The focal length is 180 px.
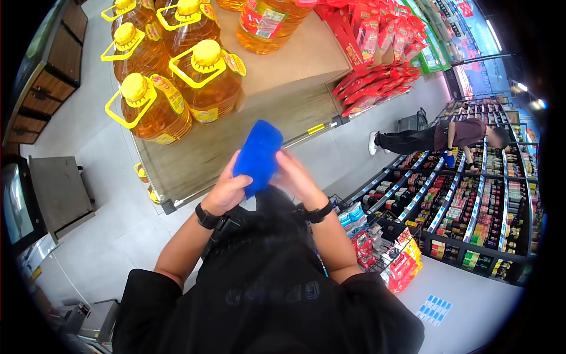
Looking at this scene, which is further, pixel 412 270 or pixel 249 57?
pixel 412 270

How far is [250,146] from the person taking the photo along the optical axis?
337 millimetres

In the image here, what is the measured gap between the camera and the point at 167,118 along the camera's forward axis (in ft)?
1.03

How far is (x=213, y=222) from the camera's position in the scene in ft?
1.18

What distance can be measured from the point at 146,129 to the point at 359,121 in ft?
6.72

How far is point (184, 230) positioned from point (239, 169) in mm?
179

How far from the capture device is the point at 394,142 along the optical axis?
1.56 metres

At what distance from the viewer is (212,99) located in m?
0.36

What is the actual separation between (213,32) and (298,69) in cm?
27.3

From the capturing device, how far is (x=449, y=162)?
3.538 ft

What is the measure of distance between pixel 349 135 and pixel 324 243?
1732mm

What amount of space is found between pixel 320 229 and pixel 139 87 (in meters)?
0.46

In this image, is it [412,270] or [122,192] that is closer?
[412,270]

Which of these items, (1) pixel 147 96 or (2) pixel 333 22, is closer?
(1) pixel 147 96

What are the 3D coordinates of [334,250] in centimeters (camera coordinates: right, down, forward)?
(13.4, 19.4, 37.8)

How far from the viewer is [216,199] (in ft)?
1.11

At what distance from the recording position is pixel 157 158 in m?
0.51

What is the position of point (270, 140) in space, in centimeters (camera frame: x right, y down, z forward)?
(-1.4, -5.4, 35.2)

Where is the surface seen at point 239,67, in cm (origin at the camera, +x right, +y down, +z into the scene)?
(-9.1, -23.6, 37.2)

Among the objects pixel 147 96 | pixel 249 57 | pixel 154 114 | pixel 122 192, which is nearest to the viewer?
pixel 147 96

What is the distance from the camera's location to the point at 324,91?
73.1cm

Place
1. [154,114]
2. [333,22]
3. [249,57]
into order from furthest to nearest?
[333,22]
[249,57]
[154,114]

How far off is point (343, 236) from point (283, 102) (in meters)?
0.51
